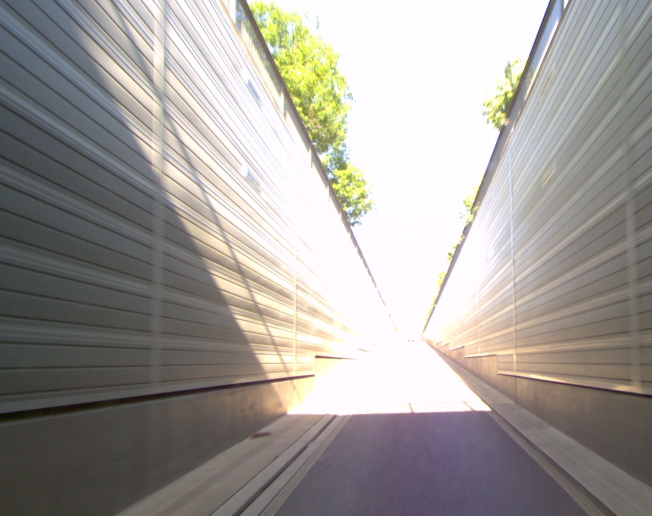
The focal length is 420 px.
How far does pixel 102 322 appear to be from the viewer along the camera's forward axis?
402 cm

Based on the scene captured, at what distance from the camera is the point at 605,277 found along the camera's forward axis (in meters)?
4.29

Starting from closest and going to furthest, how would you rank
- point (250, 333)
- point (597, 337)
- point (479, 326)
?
point (597, 337)
point (250, 333)
point (479, 326)

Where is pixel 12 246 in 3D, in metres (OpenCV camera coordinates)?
(-2.01, -0.02, 3.33)

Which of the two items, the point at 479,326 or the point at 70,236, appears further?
the point at 479,326

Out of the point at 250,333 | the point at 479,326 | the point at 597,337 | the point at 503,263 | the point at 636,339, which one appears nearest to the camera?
the point at 636,339

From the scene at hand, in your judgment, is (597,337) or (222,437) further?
(222,437)

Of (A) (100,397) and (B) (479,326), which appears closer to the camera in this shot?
(A) (100,397)

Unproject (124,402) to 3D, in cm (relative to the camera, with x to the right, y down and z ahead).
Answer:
(-182, 136, 413)

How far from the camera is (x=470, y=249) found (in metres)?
15.6

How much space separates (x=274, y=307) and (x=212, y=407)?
2.88 meters

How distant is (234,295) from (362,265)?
634 inches

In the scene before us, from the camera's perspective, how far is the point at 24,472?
3.09 metres

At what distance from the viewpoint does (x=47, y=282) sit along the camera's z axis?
140 inches

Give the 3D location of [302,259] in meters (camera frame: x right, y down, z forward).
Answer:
(-0.47, 0.07, 10.38)

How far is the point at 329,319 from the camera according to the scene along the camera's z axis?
1326cm

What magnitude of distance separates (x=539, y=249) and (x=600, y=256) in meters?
2.38

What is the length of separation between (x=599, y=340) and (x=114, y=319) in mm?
5035

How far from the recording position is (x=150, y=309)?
4.67 m

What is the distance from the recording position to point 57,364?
11.5ft

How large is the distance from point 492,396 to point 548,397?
4.03 m

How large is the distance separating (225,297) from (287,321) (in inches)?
111

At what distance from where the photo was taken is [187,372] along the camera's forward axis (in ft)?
16.9
